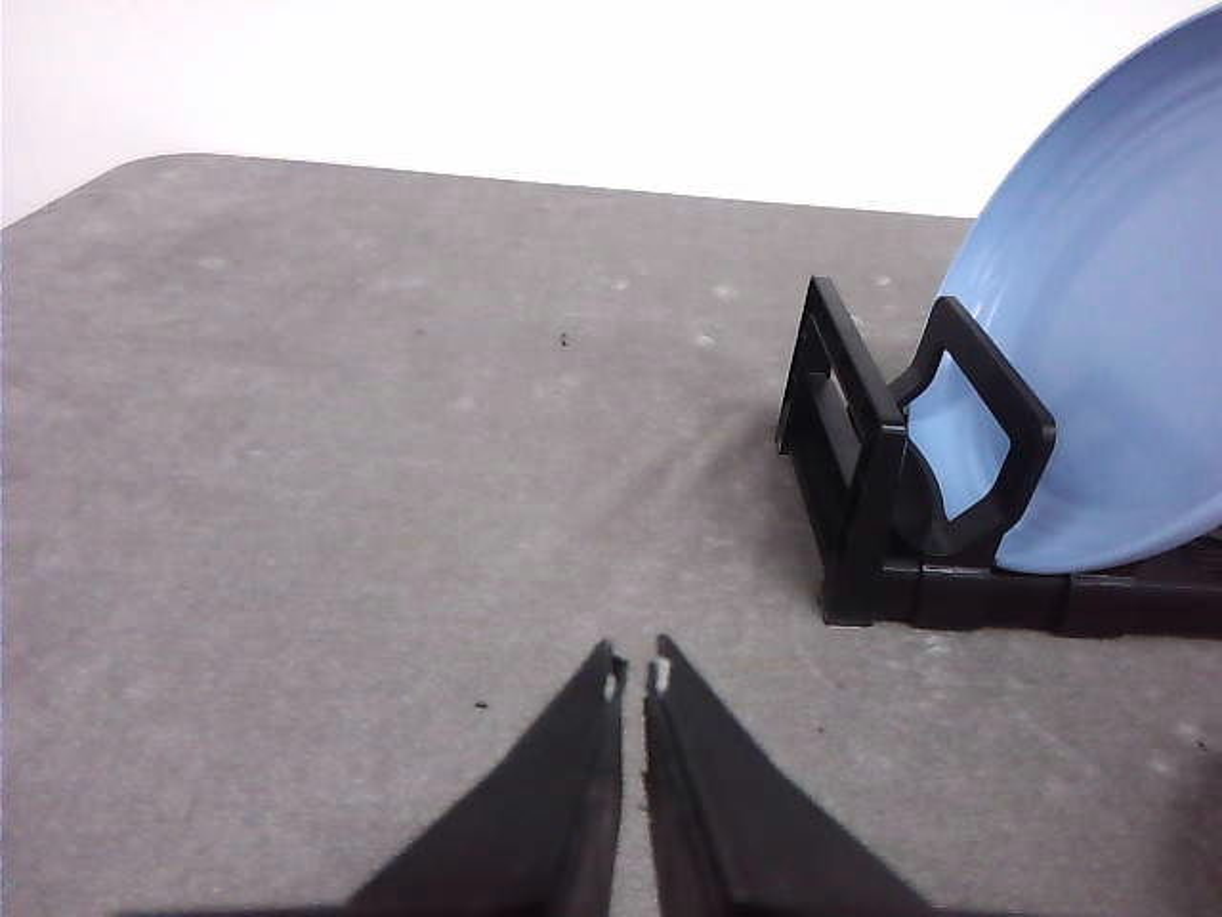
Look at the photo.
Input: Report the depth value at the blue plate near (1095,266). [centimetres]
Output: about 31.6 cm
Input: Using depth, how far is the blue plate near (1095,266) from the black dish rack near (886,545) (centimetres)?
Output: about 13.1 cm
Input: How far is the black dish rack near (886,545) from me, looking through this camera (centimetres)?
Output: about 29.2 cm
